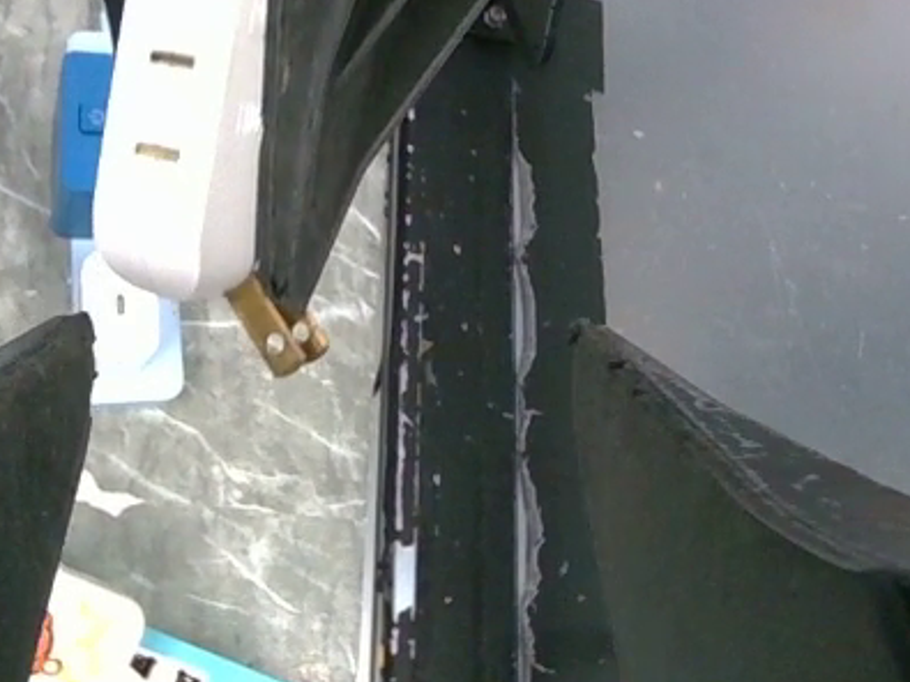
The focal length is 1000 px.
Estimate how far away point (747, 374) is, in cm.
55.4
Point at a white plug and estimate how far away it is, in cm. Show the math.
Location: (190, 74)
Endpoints: (109, 101), (259, 110)
Apparent size = sqrt((259 - 109)^2 + (110 - 101)^2) = 150 px
True size: about 2.0 cm
Distance from the camera = focal length * true size / apparent size = 1000 * 2.0 / 150 = 13.3 cm
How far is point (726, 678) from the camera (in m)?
0.09
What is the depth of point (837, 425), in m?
0.56
